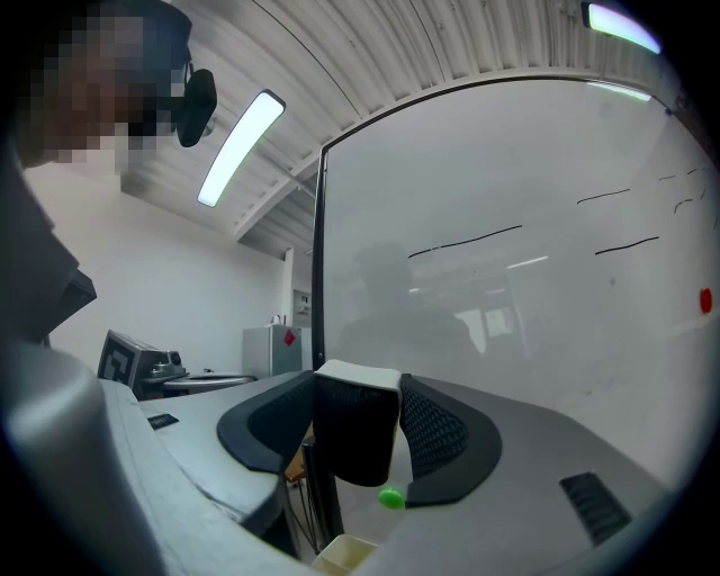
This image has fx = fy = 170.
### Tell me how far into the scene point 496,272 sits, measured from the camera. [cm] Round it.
14 cm

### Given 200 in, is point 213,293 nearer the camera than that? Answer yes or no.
Yes

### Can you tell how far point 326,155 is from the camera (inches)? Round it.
14 in

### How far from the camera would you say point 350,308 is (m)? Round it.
0.21 m

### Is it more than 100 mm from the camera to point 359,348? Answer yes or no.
Yes

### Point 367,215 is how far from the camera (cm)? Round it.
23 cm

